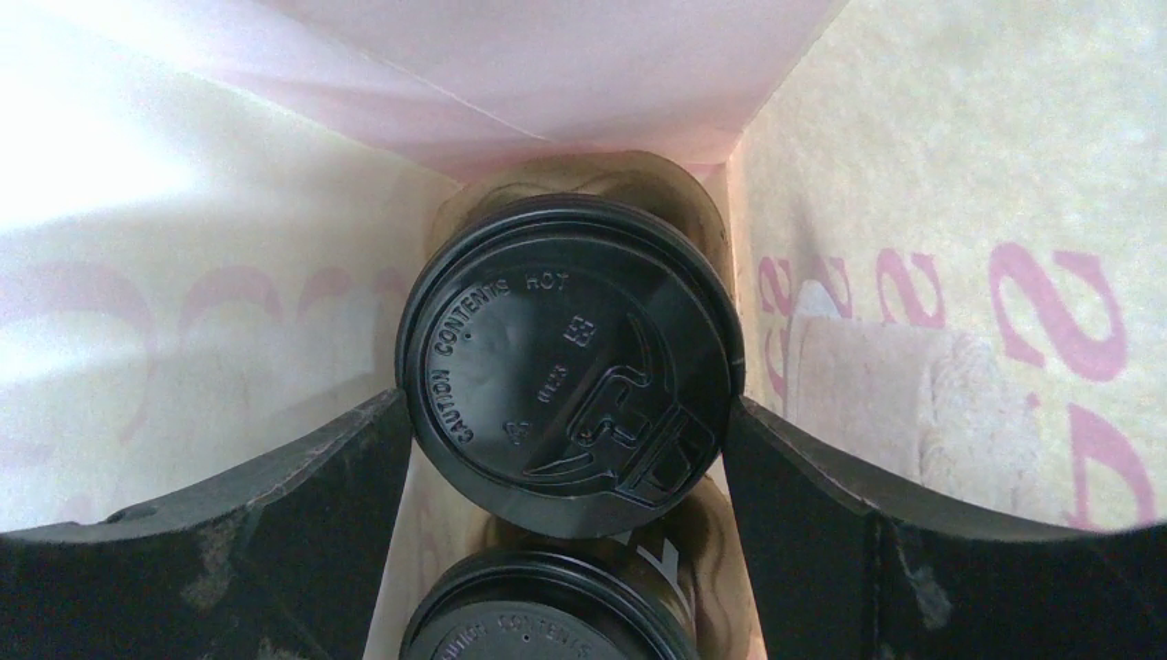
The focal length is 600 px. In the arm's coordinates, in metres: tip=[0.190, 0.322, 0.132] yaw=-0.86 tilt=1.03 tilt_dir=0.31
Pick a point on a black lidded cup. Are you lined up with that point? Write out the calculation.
Black lidded cup: pixel (571, 363)
Where the gripper would land if lowered vertically: (564, 409)
Error right in the image ≈ -0.004 m
Error up in the image ≈ 0.012 m
Image right, in the arm's axes = (cos(yaw), sin(yaw)) = (cos(-0.86), sin(-0.86)) = (0.652, -0.758)
Image up, in the arm's axes = (-sin(yaw), cos(yaw)) = (0.758, 0.652)
Move = error right × image right + error up × image up = -0.004 × (0.652, -0.758) + 0.012 × (0.758, 0.652) = (0.006, 0.011) m
Target = tip + move = (0.190, 0.322) + (0.006, 0.011) = (0.196, 0.333) m
Distance to move = √(0.006² + 0.011²) = 0.013 m
Lined up (within 0.02 m)? 0.013 < 0.02, so yes
